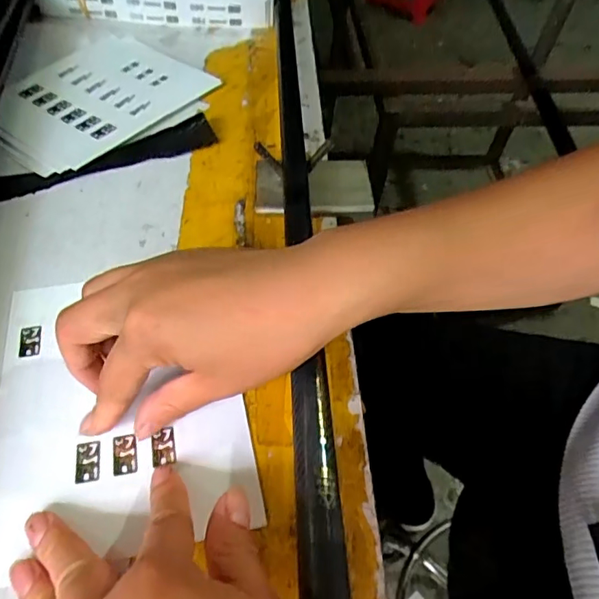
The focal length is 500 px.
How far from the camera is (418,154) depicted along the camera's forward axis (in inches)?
55.61

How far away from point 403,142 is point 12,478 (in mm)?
1320

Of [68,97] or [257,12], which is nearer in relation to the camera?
[68,97]

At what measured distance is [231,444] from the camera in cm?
25.2

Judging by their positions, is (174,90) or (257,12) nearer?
(174,90)

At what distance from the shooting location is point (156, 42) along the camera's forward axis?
49.1 cm

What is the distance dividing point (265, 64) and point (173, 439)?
0.362 metres

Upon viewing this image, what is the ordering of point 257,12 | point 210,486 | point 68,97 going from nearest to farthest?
point 210,486 < point 68,97 < point 257,12

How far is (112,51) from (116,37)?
0.118 ft

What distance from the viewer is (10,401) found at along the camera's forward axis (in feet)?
0.850

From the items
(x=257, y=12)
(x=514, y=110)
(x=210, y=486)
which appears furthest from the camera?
(x=514, y=110)

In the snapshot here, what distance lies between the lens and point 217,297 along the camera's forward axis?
0.205 m

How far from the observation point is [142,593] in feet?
0.488

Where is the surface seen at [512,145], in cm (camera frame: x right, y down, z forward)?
(59.2, -42.9, 142.1)

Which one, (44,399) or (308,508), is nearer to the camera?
(308,508)

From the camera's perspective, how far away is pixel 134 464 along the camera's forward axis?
24.4 centimetres

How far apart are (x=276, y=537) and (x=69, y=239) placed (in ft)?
0.769

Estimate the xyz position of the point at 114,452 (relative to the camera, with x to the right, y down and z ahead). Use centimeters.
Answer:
(-9.3, 7.7, 24.7)

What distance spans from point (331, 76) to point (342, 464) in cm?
66.5

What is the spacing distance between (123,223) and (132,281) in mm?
139

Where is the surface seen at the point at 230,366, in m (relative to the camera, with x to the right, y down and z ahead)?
(-0.030, 0.029, 0.212)

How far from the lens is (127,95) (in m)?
0.423

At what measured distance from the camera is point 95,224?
1.117 ft
